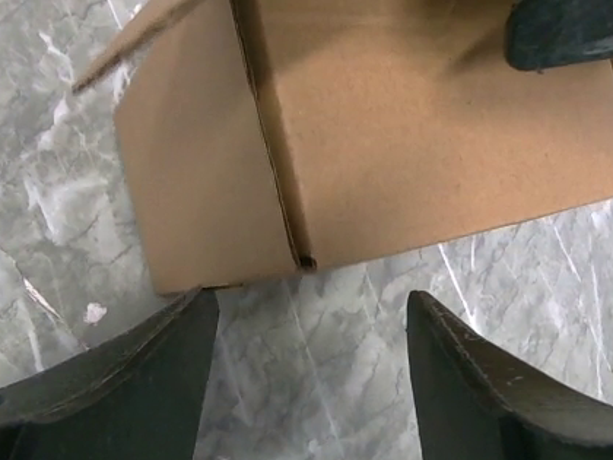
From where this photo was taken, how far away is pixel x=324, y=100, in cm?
I'd say 10.5 cm.
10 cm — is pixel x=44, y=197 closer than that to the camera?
no
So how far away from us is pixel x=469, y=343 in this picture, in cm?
Looks like 10.3 cm.
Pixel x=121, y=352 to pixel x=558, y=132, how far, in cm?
Estimated: 10.7 cm.
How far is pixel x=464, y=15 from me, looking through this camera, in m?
Roughly 0.123 m from the viewpoint.
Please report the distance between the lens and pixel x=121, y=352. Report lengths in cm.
Pixel x=121, y=352 sits about 9.9 cm away.
